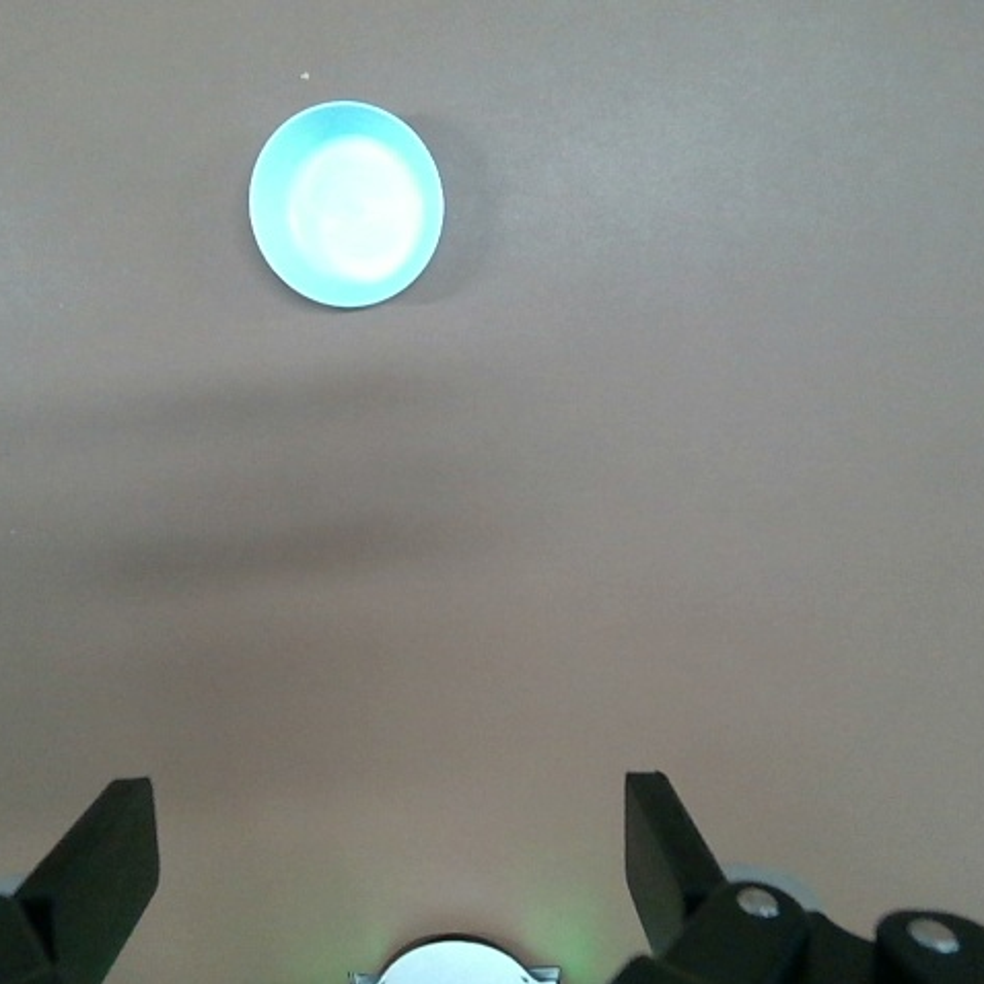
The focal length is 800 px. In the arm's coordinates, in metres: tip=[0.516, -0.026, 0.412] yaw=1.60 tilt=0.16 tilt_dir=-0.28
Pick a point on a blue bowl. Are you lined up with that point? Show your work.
Blue bowl: at (346, 202)
Spot straight below the gripper: (450, 426)
Offset right in the picture ≈ -0.067 m
Offset up in the picture ≈ 0.150 m
Picture right, in the arm's axes = (cos(yaw), sin(yaw)) = (cos(1.60), sin(1.60)) = (-0.029, 1.000)
Picture up, in the arm's axes = (-sin(yaw), cos(yaw)) = (-1.000, -0.029)
Move = offset right × picture right + offset up × picture up = -0.067 × (-0.029, 1.000) + 0.150 × (-1.000, -0.029) = (-0.148, -0.071) m
Target = tip + move = (0.516, -0.026) + (-0.148, -0.071) = (0.368, -0.097) m
Length of the move = √((-0.148)² + (-0.071)²) = 0.164 m
Lined up (within 0.02 m)? 0.164 ≥ 0.02, so no
